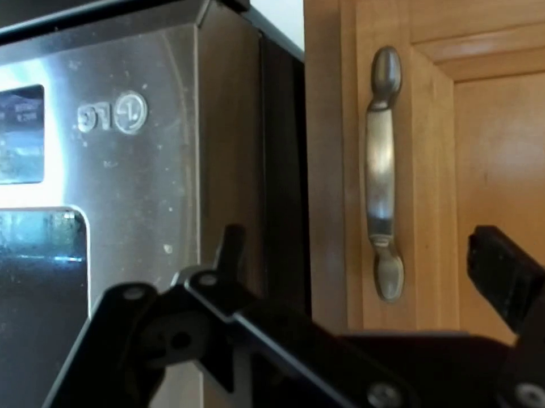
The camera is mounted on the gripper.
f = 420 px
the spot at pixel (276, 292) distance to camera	23.5 cm
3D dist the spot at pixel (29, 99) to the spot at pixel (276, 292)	16.3 cm
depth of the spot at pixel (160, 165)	18.2 cm
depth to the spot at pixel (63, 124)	20.3 cm
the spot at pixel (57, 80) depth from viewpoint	20.5 cm
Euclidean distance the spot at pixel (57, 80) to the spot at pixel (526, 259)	21.4 cm
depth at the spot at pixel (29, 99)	21.3 cm
